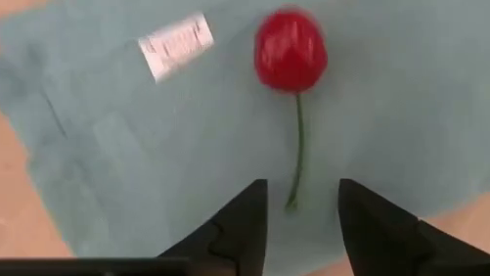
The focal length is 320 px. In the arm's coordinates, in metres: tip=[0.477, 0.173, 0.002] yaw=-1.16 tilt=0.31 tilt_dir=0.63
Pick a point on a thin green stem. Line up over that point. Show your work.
Thin green stem: at (292, 200)
Going straight down, the gripper lands at: (308, 188)
Error right in the picture ≈ -0.005 m
Error up in the picture ≈ -0.004 m
Picture right, in the arm's axes = (cos(yaw), sin(yaw)) = (cos(-1.16), sin(-1.16)) = (0.399, -0.917)
Picture up, in the arm's axes = (-sin(yaw), cos(yaw)) = (0.917, 0.399)
Move = error right × picture right + error up × picture up = -0.005 × (0.399, -0.917) + (-0.004) × (0.917, 0.399) = (-0.006, 0.003) m
Target = tip + move = (0.477, 0.173) + (-0.006, 0.003) = (0.471, 0.176) m
Distance to move = √((-0.006)² + 0.003²) = 0.007 m
Lined up before the move (within 0.02 m)? 0.007 < 0.02, so yes
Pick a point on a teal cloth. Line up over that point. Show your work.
Teal cloth: at (449, 102)
Going straight down, the gripper lands at: (308, 188)
Error right in the picture ≈ 0.047 m
Error up in the picture ≈ 0.031 m
Picture right, in the arm's axes = (cos(yaw), sin(yaw)) = (cos(-1.16), sin(-1.16)) = (0.399, -0.917)
Picture up, in the arm's axes = (-sin(yaw), cos(yaw)) = (0.917, 0.399)
Move = error right × picture right + error up × picture up = 0.047 × (0.399, -0.917) + 0.031 × (0.917, 0.399) = (0.047, -0.031) m
Target = tip + move = (0.477, 0.173) + (0.047, -0.031) = (0.524, 0.142) m
Distance to move = √(0.047² + (-0.031)²) = 0.056 m
Lined up before the move (within 0.02 m)? 0.056 ≥ 0.02, so no
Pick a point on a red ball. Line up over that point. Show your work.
Red ball: at (290, 50)
Going straight down, the gripper lands at: (308, 188)
Error right in the picture ≈ -0.006 m
Error up in the picture ≈ 0.044 m
Picture right, in the arm's axes = (cos(yaw), sin(yaw)) = (cos(-1.16), sin(-1.16)) = (0.399, -0.917)
Picture up, in the arm's axes = (-sin(yaw), cos(yaw)) = (0.917, 0.399)
Move = error right × picture right + error up × picture up = -0.006 × (0.399, -0.917) + 0.044 × (0.917, 0.399) = (0.038, 0.023) m
Target = tip + move = (0.477, 0.173) + (0.038, 0.023) = (0.515, 0.196) m
Distance to move = √(0.038² + 0.023²) = 0.044 m
Lined up before the move (within 0.02 m)? 0.044 ≥ 0.02, so no
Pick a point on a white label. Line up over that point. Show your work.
White label: at (170, 47)
Going straight down, the gripper lands at: (308, 188)
Error right in the picture ≈ -0.048 m
Error up in the picture ≈ 0.049 m
Picture right, in the arm's axes = (cos(yaw), sin(yaw)) = (cos(-1.16), sin(-1.16)) = (0.399, -0.917)
Picture up, in the arm's axes = (-sin(yaw), cos(yaw)) = (0.917, 0.399)
Move = error right × picture right + error up × picture up = -0.048 × (0.399, -0.917) + 0.049 × (0.917, 0.399) = (0.026, 0.064) m
Target = tip + move = (0.477, 0.173) + (0.026, 0.064) = (0.503, 0.237) m
Distance to move = √(0.026² + 0.064²) = 0.069 m
Lined up before the move (within 0.02 m)? 0.069 ≥ 0.02, so no
